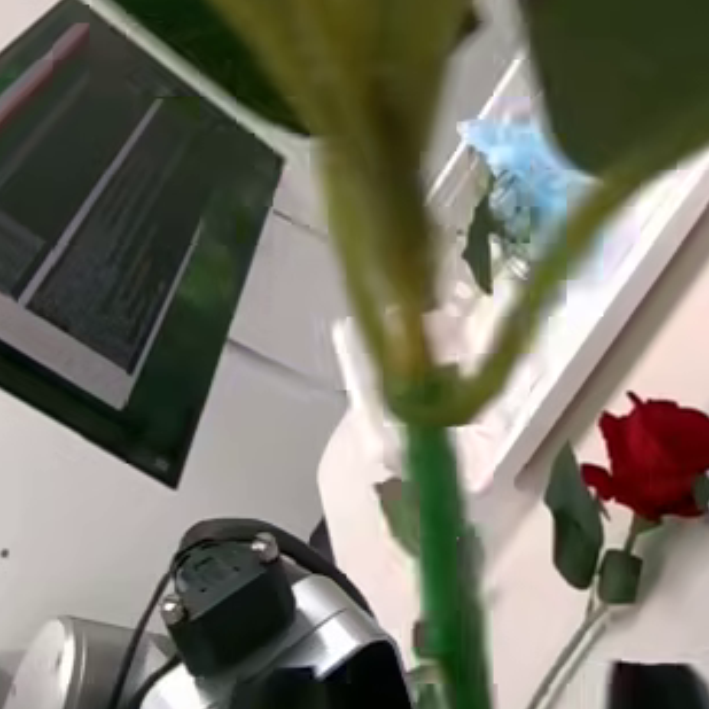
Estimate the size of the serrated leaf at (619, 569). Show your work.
Physical size ≈ 3.3 cm
Edges: (616, 605), (622, 548)
Size in pixels = sqrt((622 - 616)^2 + (605 - 548)^2) = 57 px
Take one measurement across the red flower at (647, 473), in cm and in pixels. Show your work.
Physical size ≈ 6.8 cm
Edges: (632, 510), (676, 405)
Size in pixels = sqrt((676 - 632)^2 + (510 - 405)^2) = 114 px
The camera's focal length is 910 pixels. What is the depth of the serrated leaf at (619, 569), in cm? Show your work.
Distance = focal length * physical size / size in pixels = 910 * 3.3 / 57 = 52.7 cm
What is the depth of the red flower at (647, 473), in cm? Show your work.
Distance = focal length * physical size / size in pixels = 910 * 6.8 / 114 = 54.3 cm
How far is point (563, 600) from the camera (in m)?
0.60
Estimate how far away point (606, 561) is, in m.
0.56
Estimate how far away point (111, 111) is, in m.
1.84
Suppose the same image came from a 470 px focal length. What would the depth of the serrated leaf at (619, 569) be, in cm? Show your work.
Distance = focal length * physical size / size in pixels = 470 * 3.3 / 57 = 27.2 cm
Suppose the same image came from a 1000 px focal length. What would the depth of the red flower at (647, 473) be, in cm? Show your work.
Distance = focal length * physical size / size in pixels = 1000 * 6.8 / 114 = 59.6 cm
